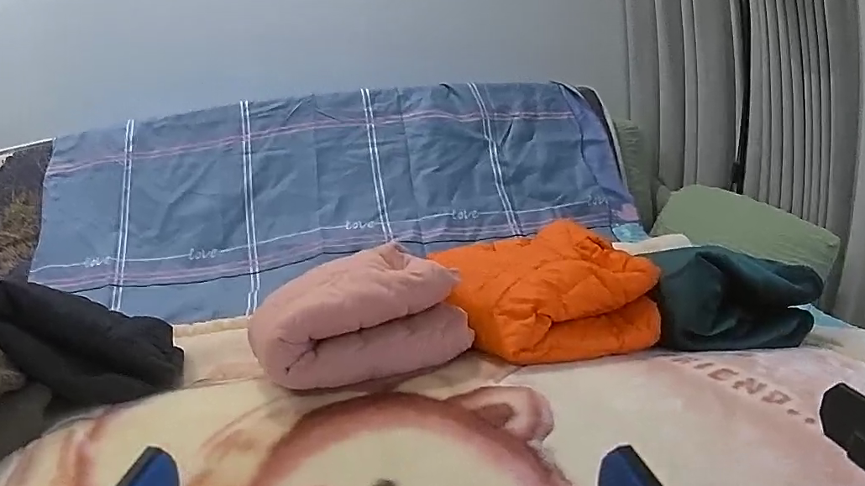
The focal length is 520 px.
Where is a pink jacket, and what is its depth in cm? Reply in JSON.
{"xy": [365, 321], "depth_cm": 51.6}
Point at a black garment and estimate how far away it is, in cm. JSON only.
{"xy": [76, 342], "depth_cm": 50.6}
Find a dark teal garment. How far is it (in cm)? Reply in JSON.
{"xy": [735, 300], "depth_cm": 53.0}
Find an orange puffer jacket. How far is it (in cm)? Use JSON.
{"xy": [554, 291], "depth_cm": 52.9}
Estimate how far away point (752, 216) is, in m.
0.988
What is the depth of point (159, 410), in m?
0.504
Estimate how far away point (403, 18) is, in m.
1.338
